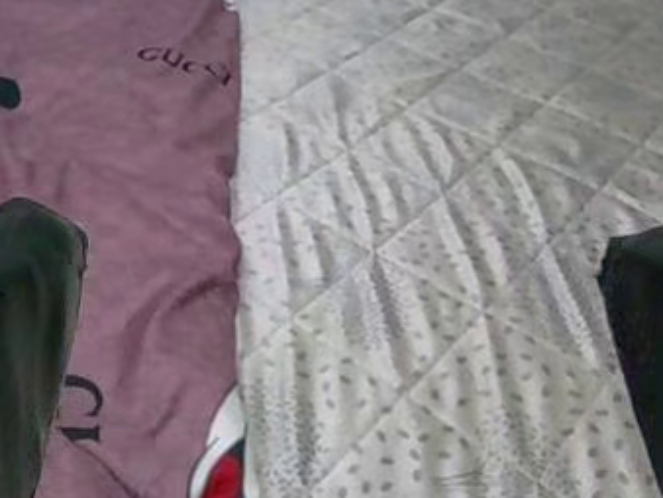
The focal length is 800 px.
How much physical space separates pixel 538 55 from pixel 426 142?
0.216 m

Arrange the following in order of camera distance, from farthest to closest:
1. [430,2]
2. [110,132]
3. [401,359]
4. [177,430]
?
[430,2] → [110,132] → [401,359] → [177,430]

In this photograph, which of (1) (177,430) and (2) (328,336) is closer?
(1) (177,430)

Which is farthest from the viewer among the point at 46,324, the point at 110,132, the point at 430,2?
the point at 430,2

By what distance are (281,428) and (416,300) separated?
14.6 centimetres

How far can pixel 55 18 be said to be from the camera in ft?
2.485

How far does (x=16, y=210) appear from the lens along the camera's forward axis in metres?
0.090

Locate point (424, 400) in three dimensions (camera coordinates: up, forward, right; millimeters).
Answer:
(-98, 528, 60)

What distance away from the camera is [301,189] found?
658 millimetres

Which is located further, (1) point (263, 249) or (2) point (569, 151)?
(2) point (569, 151)

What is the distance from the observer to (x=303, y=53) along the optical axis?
804 mm

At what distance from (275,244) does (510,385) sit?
19.8cm

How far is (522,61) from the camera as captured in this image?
83.8 cm

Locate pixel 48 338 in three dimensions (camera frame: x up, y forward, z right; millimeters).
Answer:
(-10, 87, -31)

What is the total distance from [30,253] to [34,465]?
2.3cm

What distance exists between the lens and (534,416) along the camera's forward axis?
528 mm

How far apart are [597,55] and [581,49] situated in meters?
0.017

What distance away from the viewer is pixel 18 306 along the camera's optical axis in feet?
0.248

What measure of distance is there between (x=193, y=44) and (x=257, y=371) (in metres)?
0.368

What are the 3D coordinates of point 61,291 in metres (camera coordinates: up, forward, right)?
(-0.005, 0.090, -0.031)

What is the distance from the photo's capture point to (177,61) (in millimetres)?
731

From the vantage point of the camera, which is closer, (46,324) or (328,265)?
(46,324)

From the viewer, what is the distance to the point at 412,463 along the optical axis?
1.623 feet
